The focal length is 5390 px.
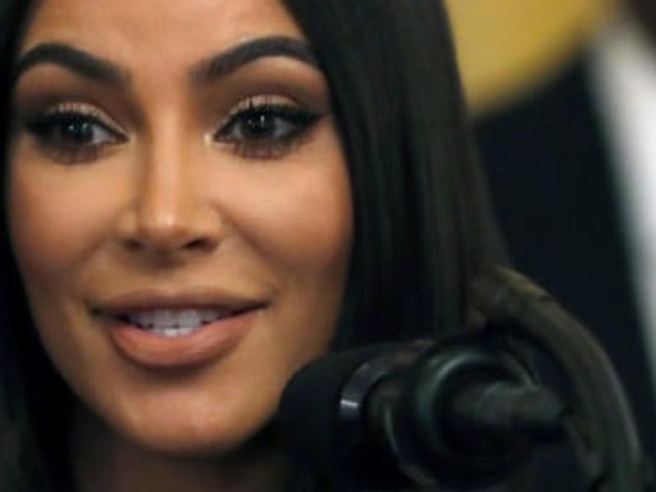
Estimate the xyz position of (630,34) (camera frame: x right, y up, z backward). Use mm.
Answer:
(427, 298, -7627)

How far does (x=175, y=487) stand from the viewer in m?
4.36

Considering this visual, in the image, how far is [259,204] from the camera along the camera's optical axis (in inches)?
161

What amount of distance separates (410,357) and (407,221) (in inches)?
43.2

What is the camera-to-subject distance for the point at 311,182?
4141 mm

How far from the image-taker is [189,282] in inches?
159

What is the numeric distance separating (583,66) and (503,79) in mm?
122

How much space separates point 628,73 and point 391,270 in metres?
3.41

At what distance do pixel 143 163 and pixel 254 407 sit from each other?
0.21 metres

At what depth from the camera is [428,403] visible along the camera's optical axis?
3044 mm

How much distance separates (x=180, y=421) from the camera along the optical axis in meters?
4.12

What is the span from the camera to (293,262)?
4.13 metres

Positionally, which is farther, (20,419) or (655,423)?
(655,423)

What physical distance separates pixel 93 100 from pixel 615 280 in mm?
3380

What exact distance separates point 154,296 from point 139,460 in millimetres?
388

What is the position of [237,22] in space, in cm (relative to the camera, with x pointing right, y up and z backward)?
(-7, 17, -411)

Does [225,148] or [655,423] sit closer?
[225,148]

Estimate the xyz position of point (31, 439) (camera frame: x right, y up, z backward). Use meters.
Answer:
(-0.25, -0.16, -4.45)

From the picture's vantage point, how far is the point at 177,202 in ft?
13.2

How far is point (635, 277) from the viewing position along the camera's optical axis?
24.5 ft
